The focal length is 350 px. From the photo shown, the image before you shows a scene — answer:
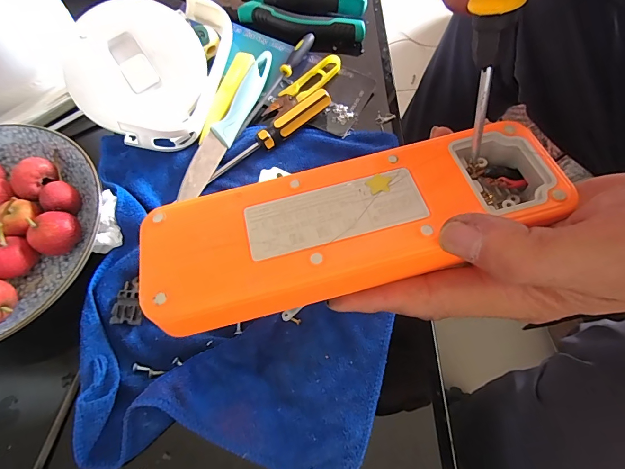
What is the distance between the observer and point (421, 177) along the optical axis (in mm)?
159

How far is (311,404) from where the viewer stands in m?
0.235

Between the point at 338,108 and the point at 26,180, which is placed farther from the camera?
the point at 338,108

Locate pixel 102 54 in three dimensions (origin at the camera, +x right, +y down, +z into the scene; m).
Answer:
(-0.182, -0.157, 0.302)

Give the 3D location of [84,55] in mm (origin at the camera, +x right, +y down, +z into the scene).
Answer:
(-196, -154, 300)

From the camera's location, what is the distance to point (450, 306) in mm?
152

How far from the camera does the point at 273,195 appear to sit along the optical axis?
164mm

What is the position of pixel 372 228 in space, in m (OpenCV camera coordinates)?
(0.026, -0.003, 0.150)

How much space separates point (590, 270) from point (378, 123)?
9.59 inches

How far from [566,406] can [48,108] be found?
456 millimetres

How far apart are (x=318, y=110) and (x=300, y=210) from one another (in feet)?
0.616

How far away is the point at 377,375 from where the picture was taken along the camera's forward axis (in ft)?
0.792

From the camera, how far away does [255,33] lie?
36.9cm

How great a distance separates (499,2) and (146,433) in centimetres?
28.7

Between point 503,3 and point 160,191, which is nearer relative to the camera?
point 503,3

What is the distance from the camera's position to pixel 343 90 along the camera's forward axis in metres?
0.339

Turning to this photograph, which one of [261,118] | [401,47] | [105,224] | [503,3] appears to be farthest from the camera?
[401,47]

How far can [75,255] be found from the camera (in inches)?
10.63

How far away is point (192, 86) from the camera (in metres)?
0.312

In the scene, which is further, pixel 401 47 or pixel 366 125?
pixel 401 47

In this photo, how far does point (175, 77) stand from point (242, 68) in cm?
6.4

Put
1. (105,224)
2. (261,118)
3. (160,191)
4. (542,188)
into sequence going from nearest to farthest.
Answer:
1. (542,188)
2. (105,224)
3. (160,191)
4. (261,118)

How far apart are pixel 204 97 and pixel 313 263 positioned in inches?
9.44
